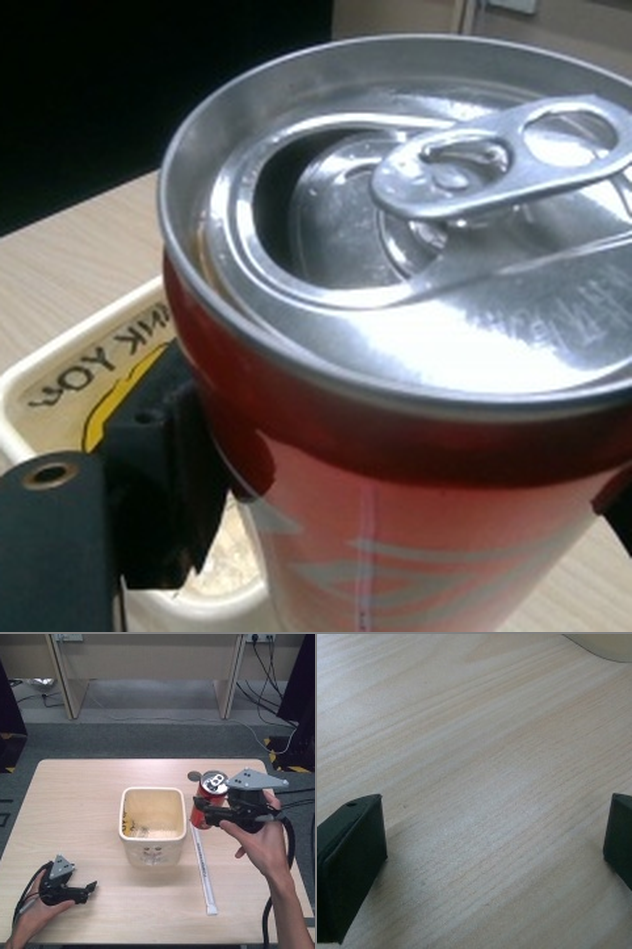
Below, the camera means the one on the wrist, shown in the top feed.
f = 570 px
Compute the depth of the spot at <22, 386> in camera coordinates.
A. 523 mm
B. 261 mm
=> B. 261 mm
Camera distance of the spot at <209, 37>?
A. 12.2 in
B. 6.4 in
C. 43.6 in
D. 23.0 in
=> C. 43.6 in
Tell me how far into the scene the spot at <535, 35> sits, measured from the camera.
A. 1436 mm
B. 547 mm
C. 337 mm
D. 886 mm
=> A. 1436 mm
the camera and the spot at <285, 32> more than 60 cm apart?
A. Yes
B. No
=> A. Yes
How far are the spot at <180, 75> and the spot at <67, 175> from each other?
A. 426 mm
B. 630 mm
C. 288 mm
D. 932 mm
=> C. 288 mm
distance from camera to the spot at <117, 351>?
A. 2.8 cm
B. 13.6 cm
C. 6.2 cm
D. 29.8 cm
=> D. 29.8 cm
